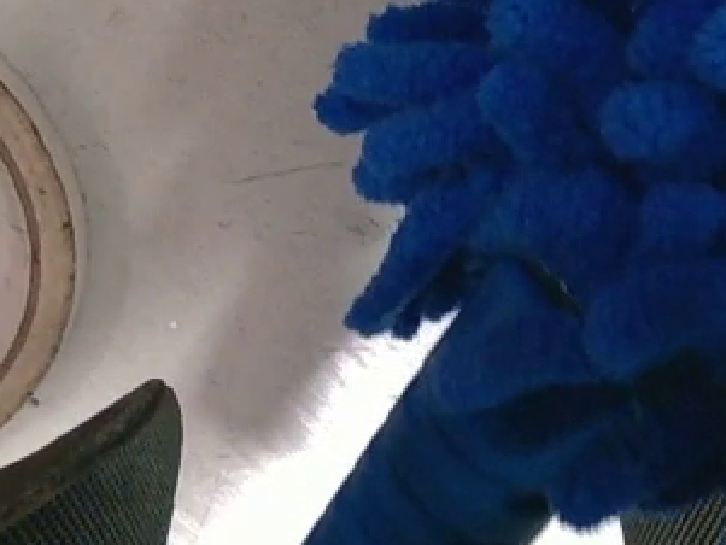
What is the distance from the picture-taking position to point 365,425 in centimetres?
19.2

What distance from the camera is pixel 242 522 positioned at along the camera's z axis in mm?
198

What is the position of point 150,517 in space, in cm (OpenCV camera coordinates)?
(-3.1, 3.6, 14.1)

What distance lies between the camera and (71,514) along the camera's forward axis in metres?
0.105

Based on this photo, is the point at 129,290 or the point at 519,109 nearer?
the point at 519,109

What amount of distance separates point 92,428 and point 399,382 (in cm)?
7.7

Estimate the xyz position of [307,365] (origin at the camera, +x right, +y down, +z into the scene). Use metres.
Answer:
(-0.011, 0.018, 0.187)

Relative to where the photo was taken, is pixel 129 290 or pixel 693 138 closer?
pixel 693 138

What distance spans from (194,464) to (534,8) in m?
0.136

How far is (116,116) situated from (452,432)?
0.325 feet

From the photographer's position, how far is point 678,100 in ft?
0.244

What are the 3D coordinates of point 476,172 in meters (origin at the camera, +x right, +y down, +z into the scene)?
(0.011, -0.010, 0.091)

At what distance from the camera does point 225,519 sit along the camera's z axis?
0.197 meters

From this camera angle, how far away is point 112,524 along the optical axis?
0.121 metres

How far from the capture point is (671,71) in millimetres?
76

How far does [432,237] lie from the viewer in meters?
0.096

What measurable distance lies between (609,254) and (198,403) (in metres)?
0.125

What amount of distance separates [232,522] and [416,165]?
0.408ft

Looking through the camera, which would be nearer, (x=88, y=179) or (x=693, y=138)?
(x=693, y=138)

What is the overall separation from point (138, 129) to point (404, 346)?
0.211 ft

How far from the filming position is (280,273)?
0.181 meters
